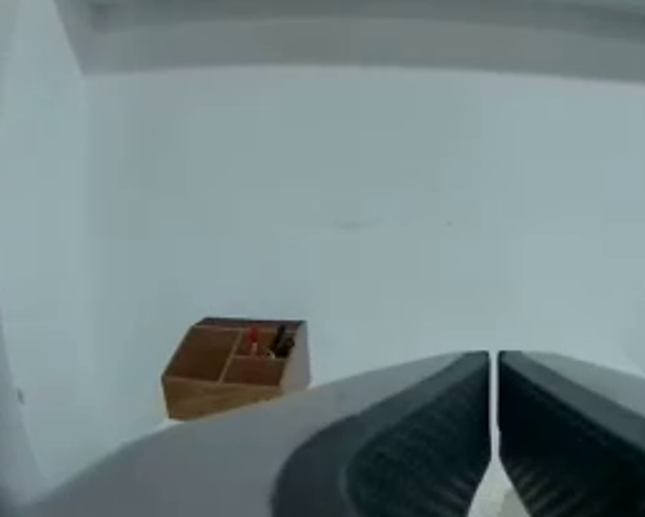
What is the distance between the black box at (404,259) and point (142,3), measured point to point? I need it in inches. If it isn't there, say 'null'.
null
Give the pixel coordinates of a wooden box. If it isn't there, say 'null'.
(235,366)
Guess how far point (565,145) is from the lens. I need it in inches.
22.5
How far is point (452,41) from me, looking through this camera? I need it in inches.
23.2
